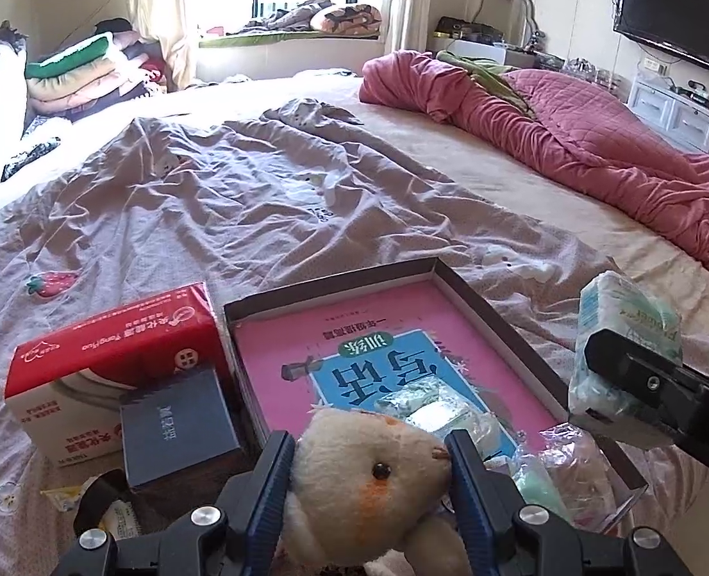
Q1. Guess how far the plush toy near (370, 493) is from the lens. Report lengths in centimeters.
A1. 9.4 centimeters

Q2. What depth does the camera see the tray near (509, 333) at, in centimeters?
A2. 32.7 centimeters

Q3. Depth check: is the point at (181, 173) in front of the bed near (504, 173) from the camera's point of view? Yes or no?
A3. yes

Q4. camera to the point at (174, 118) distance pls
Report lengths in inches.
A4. 40.6 inches

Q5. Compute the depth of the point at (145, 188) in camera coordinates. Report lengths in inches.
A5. 21.6 inches

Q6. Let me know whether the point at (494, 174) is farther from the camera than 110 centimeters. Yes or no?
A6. no

